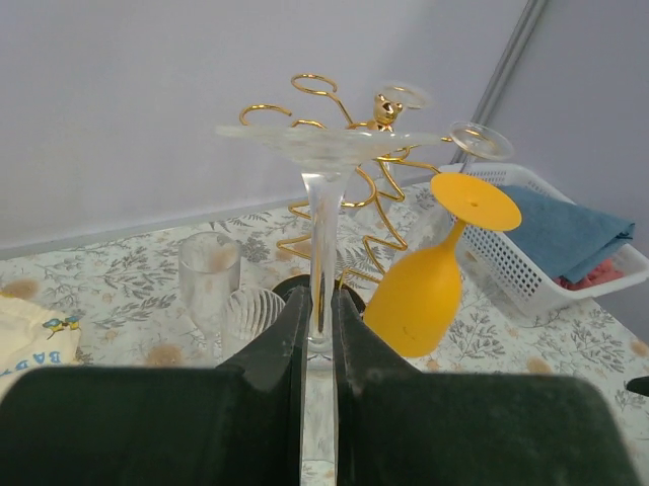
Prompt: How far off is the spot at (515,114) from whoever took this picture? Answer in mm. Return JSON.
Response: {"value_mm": 864}

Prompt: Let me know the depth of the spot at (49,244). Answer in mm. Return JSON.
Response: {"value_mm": 581}

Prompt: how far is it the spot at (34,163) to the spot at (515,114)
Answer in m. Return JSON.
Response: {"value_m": 0.893}

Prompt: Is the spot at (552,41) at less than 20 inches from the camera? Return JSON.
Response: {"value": false}

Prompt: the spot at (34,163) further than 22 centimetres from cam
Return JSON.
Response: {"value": true}

